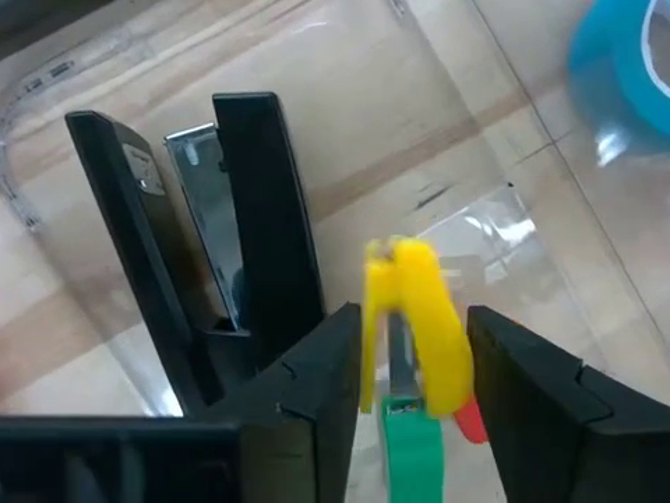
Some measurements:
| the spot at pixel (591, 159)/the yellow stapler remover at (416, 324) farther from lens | The spot at pixel (591, 159) |
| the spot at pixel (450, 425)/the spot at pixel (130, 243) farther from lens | The spot at pixel (450, 425) |
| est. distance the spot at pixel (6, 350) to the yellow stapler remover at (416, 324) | 14.8 cm |
